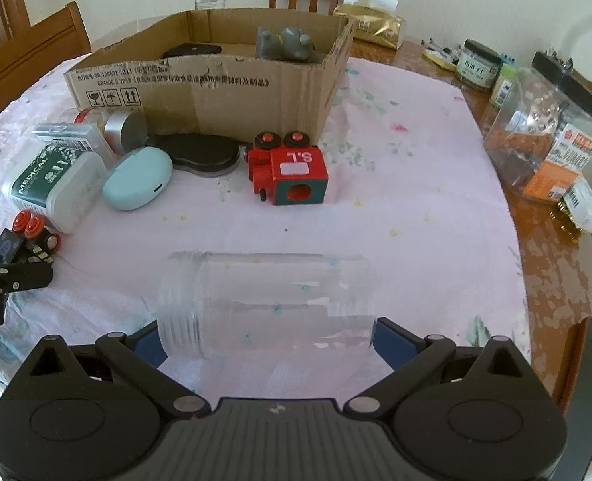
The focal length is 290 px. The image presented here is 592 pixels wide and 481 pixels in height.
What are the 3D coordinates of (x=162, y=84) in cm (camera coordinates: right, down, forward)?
(-10.2, -12.4, 19.3)

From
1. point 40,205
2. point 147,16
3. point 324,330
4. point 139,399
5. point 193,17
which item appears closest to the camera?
point 139,399

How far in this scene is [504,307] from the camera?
0.557 ft

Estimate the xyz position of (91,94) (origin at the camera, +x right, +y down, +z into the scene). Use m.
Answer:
(-0.189, -0.141, 0.205)

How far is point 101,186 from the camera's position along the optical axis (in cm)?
19.3

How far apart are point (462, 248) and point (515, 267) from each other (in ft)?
0.182

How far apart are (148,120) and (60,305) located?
171mm

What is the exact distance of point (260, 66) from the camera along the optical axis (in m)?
0.172

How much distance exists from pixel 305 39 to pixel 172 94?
0.190 metres

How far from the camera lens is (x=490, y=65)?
0.349 metres

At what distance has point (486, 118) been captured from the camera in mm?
332

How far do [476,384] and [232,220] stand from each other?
0.168 meters

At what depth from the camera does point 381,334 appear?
116 mm

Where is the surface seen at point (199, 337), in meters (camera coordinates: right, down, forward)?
(-0.037, 0.038, 0.107)

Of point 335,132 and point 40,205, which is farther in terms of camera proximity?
point 335,132

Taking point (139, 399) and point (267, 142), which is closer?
point (139, 399)

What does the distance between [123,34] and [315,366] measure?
0.769 metres

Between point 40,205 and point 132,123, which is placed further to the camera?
point 132,123

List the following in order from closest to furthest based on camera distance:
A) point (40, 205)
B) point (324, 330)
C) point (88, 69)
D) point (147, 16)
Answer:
1. point (324, 330)
2. point (40, 205)
3. point (88, 69)
4. point (147, 16)

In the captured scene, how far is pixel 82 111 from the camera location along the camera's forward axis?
19.6 cm

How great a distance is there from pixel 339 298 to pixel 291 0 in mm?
1310

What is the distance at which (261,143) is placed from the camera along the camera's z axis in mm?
198

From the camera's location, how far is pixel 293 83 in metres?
0.178
